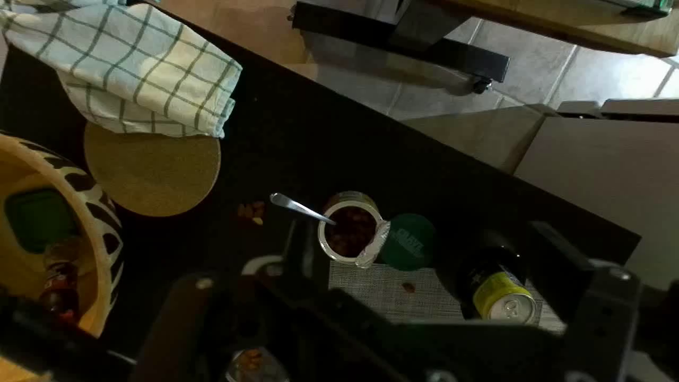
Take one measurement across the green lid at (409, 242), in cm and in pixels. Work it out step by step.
True size ~ 8.6 cm
Opposite edges: (400, 270), (419, 215)
Apparent size = sqrt((419 - 400)**2 + (270 - 215)**2) = 58 px
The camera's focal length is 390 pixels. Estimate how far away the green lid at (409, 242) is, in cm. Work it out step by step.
Depth = focal length * true size / apparent size = 390 * 8.6 / 58 = 57.8 cm
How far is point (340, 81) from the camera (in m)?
1.22
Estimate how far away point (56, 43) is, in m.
0.47
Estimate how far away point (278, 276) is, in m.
0.11
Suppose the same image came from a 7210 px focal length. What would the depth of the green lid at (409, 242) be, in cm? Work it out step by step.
Depth = focal length * true size / apparent size = 7210 * 8.6 / 58 = 1069.1 cm
